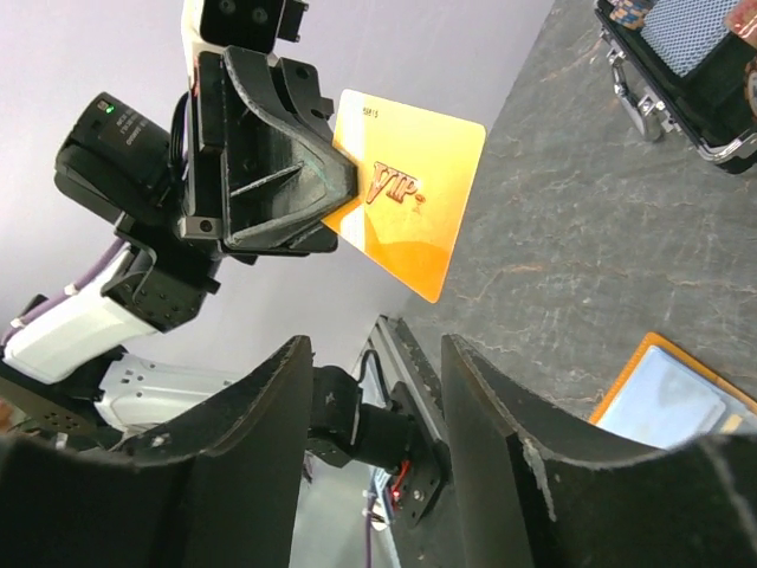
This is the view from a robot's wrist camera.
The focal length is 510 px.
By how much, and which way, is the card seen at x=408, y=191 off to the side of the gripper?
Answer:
right: 1.0 centimeters
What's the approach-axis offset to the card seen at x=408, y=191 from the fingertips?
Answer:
approx. 4.6 centimeters
